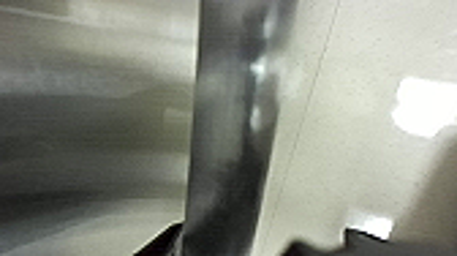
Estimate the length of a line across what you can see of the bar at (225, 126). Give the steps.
Physical size ~ 2.9 cm
Opposite edges: (194, 123), (272, 132)
Size in pixels = sqrt((272 - 194)**2 + (132 - 123)**2) = 79 px
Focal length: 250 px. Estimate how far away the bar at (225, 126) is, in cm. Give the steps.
Depth = focal length * physical size / size in pixels = 250 * 2.9 / 79 = 9.2 cm
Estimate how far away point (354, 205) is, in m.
0.822
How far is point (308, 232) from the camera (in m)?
0.901
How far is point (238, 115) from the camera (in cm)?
8.6
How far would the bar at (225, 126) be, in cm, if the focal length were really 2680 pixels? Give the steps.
Depth = focal length * physical size / size in pixels = 2680 * 2.9 / 79 = 98.4 cm
